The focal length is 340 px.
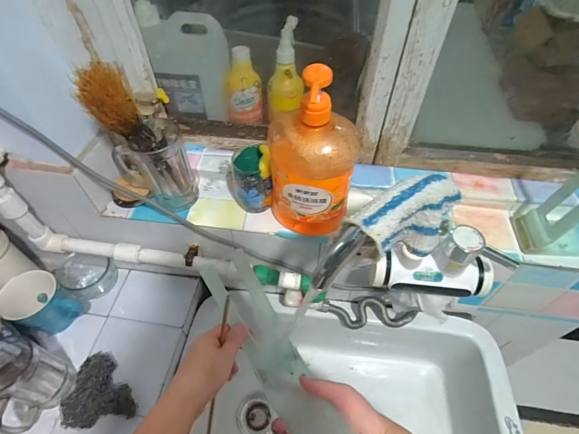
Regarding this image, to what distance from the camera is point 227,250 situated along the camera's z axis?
62.3 centimetres

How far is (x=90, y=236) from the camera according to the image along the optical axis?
633 mm

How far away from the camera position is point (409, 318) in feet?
2.150

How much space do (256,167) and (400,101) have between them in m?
0.239

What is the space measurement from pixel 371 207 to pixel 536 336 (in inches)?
58.12

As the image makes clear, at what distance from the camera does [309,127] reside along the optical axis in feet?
1.376

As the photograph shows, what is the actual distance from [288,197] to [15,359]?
496 millimetres

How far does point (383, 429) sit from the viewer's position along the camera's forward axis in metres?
0.372

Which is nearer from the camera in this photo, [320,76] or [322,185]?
[320,76]

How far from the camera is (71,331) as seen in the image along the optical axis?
66.0cm

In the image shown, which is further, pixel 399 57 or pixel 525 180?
pixel 525 180

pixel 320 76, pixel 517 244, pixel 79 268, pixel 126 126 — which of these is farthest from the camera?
pixel 79 268

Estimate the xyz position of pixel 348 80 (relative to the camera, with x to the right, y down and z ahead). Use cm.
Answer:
(9.4, -21.7, 54.3)

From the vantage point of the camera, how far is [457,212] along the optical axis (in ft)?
1.923

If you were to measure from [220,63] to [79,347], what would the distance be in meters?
0.581

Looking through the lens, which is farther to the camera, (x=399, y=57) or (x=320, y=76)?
(x=399, y=57)

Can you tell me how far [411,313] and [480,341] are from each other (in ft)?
0.474

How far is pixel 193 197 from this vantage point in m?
0.593

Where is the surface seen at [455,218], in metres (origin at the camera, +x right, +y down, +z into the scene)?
(0.284, 0.002, 0.588)

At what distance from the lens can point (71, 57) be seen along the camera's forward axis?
0.472m

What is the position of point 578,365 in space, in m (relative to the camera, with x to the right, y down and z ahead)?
(1.118, 0.577, 1.328)

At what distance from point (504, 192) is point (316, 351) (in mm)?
527

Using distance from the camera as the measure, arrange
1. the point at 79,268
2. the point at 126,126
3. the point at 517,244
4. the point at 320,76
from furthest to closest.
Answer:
the point at 79,268, the point at 517,244, the point at 126,126, the point at 320,76
